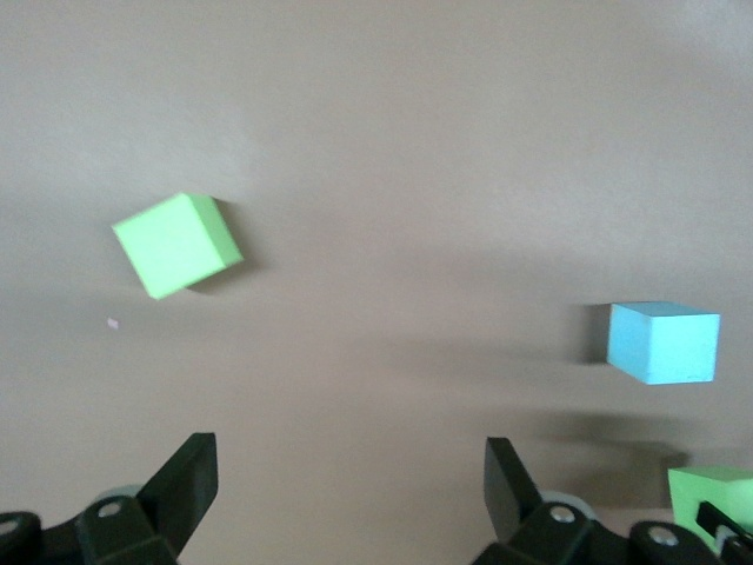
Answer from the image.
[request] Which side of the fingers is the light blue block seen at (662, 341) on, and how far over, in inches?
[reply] right 9.7 in
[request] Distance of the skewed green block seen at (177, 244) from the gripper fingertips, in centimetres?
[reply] 24.9 cm
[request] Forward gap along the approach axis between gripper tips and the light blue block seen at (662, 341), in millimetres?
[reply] 214 mm
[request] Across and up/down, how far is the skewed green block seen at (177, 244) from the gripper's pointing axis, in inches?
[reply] left 5.7 in and up 3.1 in
